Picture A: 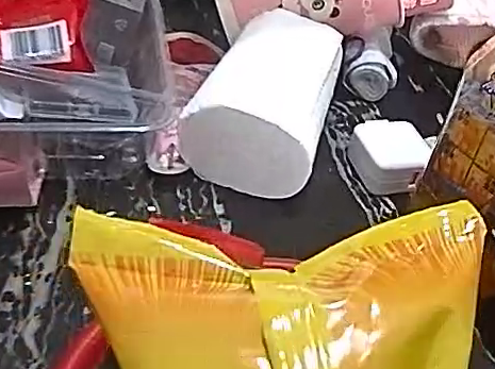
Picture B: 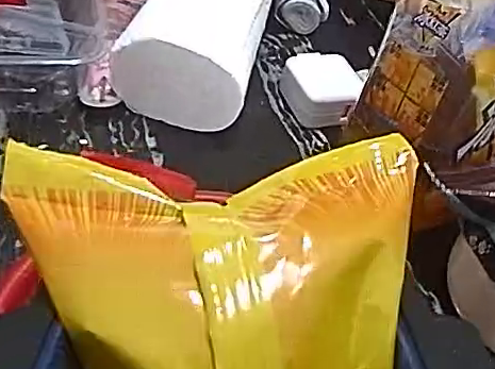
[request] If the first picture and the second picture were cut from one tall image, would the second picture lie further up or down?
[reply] Down
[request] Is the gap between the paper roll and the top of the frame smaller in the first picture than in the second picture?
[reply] No
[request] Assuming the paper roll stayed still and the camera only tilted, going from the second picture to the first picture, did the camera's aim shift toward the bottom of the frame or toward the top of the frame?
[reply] Toward the top of the frame
